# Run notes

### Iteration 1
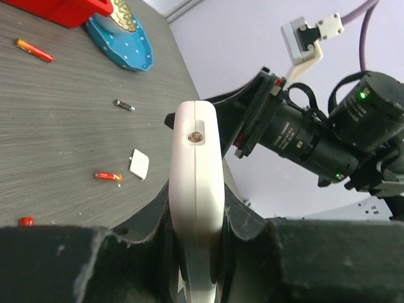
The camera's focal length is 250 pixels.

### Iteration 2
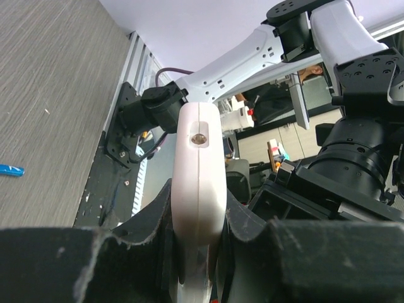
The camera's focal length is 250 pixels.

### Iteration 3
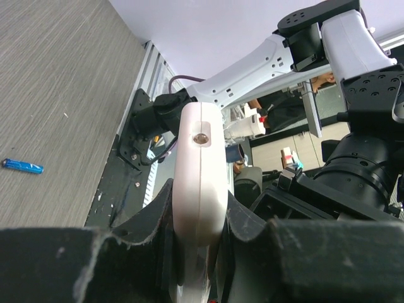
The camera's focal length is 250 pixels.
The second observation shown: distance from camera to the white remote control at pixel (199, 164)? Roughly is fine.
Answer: approximately 81 millimeters
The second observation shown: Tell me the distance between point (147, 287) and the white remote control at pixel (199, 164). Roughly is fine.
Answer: approximately 38 millimeters
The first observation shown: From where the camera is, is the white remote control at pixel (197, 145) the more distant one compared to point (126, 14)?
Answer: nope
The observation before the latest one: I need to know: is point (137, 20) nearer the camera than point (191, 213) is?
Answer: nope
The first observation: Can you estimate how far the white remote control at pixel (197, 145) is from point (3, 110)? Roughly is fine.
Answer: approximately 277 millimeters
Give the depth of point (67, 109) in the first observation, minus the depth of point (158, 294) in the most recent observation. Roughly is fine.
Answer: 264 millimeters
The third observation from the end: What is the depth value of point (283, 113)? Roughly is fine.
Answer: approximately 260 millimeters
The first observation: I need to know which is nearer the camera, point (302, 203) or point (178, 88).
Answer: point (178, 88)
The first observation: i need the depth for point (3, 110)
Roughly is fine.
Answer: approximately 261 millimeters
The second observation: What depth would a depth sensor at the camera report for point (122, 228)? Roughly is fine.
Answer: approximately 79 millimeters
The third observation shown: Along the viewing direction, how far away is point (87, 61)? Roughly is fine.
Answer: approximately 458 millimeters
